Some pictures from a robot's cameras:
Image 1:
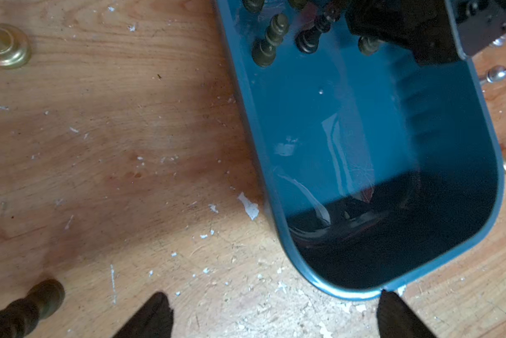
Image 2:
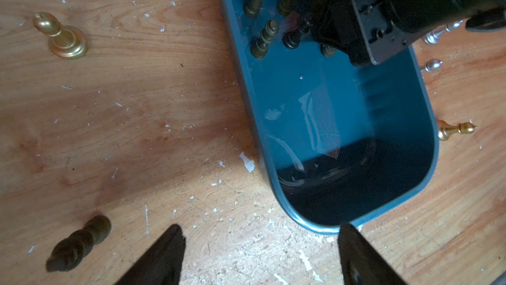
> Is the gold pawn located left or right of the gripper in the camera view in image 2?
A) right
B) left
B) left
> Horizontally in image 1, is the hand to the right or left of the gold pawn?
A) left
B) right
B) right
